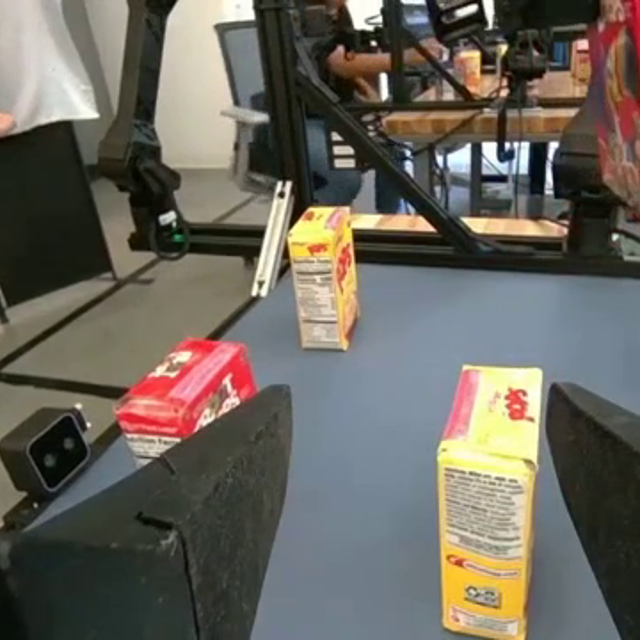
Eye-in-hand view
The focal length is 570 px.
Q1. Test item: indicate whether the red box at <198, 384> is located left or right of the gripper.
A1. left

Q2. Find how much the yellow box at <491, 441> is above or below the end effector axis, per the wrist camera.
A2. down 84mm

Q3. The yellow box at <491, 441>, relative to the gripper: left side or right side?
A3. right

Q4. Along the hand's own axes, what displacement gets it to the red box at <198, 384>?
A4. left 108mm, down 89mm, forward 178mm

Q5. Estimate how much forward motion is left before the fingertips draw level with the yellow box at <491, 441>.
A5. 117mm

